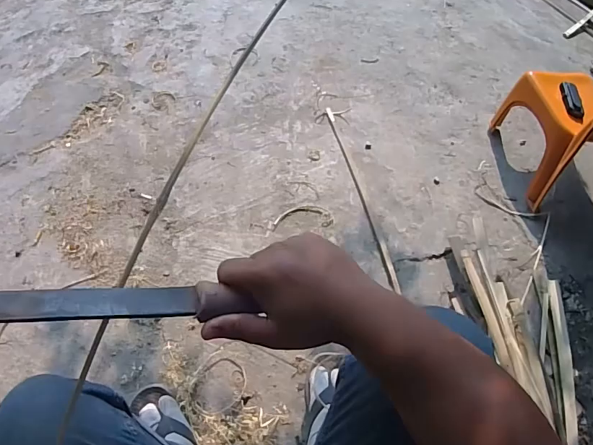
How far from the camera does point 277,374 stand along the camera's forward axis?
78.1 centimetres

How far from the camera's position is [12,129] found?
102.5 centimetres

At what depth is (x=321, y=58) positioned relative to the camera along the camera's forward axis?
121.6 centimetres

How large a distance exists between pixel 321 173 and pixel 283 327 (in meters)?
0.70

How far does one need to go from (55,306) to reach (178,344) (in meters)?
0.52

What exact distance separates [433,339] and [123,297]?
0.24 meters

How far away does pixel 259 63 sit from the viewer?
1182 millimetres

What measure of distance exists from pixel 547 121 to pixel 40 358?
1218mm

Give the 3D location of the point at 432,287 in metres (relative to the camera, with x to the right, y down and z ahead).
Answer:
(0.283, 0.125, 0.885)

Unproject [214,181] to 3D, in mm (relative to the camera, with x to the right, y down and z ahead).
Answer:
(-178, -92, 973)

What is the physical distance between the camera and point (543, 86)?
941mm

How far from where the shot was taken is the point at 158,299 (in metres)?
0.34

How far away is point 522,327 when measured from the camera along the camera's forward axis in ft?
2.62

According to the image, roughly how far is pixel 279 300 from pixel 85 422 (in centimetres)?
22.8

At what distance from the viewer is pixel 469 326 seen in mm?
418

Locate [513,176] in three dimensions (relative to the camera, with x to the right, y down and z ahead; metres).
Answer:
(0.555, -0.139, 1.043)

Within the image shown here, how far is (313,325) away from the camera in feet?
1.11
